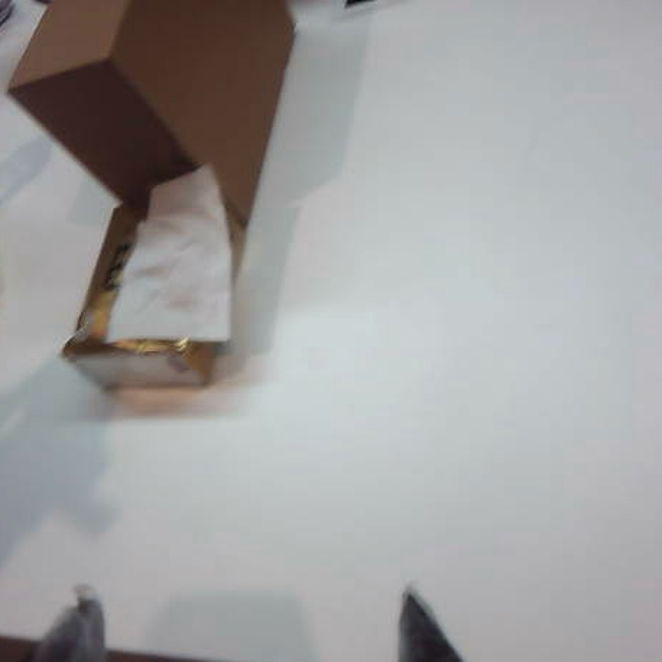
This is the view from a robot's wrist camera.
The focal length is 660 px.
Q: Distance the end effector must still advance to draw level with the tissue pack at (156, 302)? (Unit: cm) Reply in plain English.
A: I'd say 34.5 centimeters.
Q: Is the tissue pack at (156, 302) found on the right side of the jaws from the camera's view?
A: no
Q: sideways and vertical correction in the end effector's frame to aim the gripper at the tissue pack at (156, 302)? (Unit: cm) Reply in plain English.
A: Go 11.0 centimeters to the left and 13.5 centimeters down.
